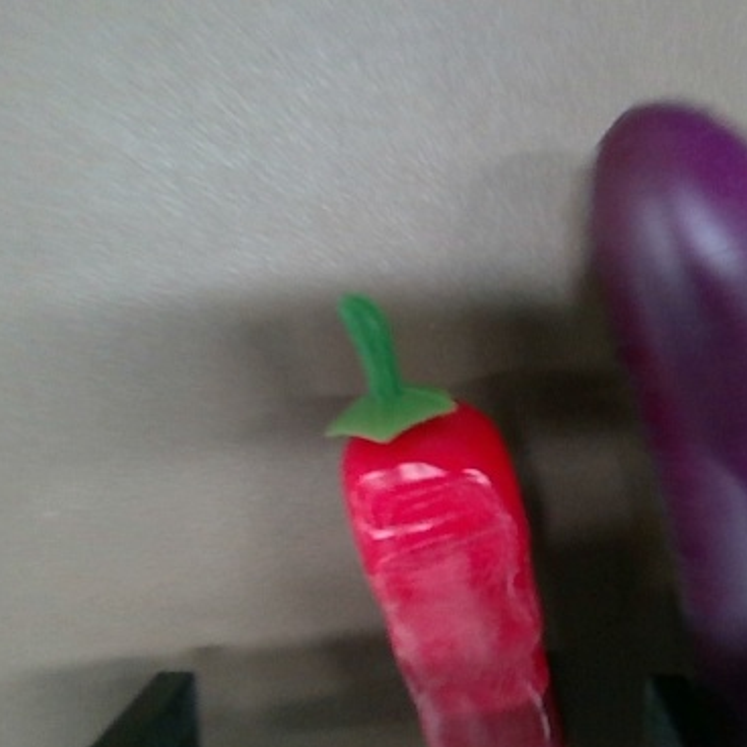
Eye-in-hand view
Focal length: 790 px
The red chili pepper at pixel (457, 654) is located 2.9 centimetres from the end effector's fingertips.
